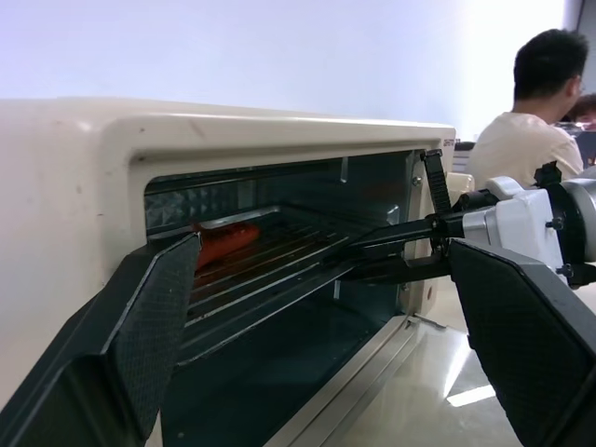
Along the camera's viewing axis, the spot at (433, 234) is 227 mm out.
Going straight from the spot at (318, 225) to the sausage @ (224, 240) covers 113 mm.
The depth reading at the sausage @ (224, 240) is 300 mm.
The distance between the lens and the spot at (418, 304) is 366 mm.
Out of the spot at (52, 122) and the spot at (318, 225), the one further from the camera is the spot at (318, 225).
